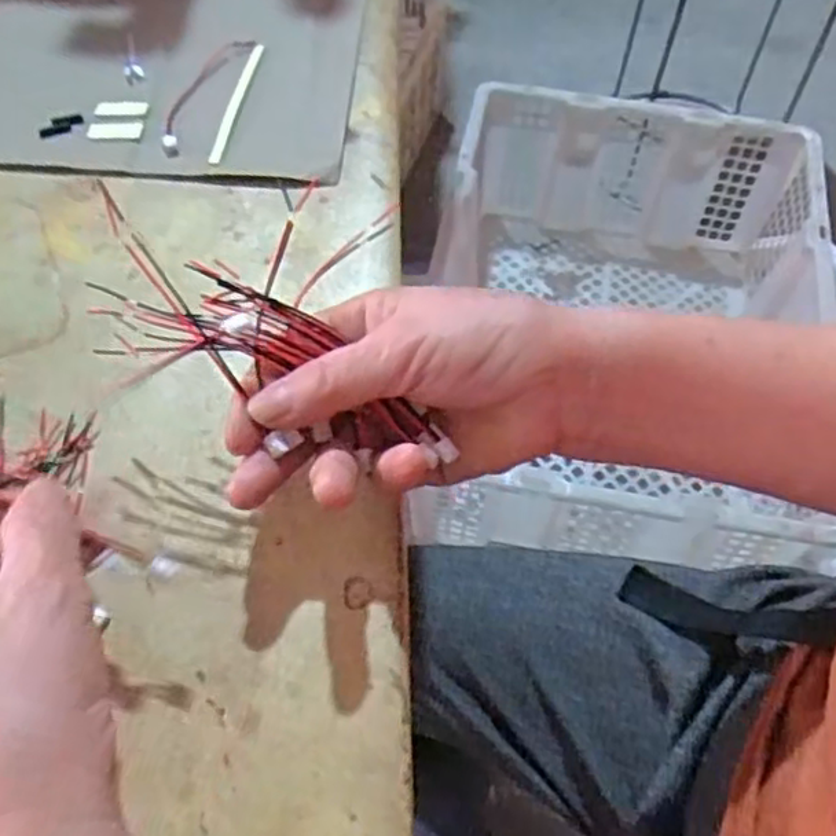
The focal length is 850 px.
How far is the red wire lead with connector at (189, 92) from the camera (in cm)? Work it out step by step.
Opposite edges: (251, 40), (165, 155)
Physical span ~ 7.8 cm
Span in pixels = sqrt((251 - 165)**2 + (155 - 40)**2) = 144 px
Depth = focal length * physical span / span in pixels = 850 * 7.8 / 144 = 46.0 cm
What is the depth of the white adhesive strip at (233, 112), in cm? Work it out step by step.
Opposite edges: (259, 43), (211, 165)
Physical span ~ 7.0 cm
Span in pixels = sqrt((259 - 211)**2 + (165 - 43)**2) = 131 px
Depth = focal length * physical span / span in pixels = 850 * 7.0 / 131 = 45.4 cm
